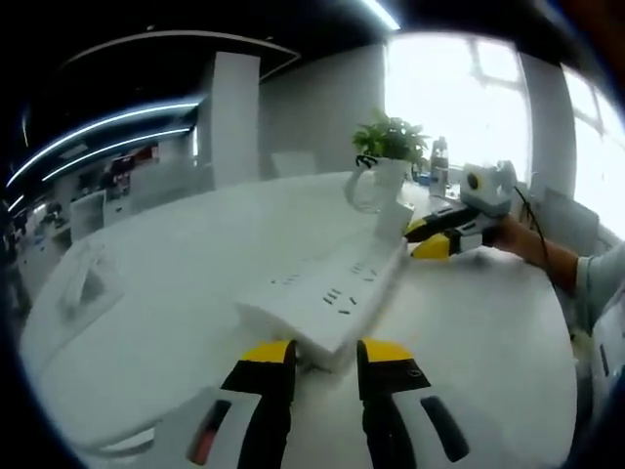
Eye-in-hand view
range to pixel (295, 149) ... 2.887 m
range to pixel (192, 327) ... 0.154 m
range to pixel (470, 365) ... 0.112 m
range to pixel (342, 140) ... 2.382 m
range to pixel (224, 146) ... 2.199 m
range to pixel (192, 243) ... 0.323 m
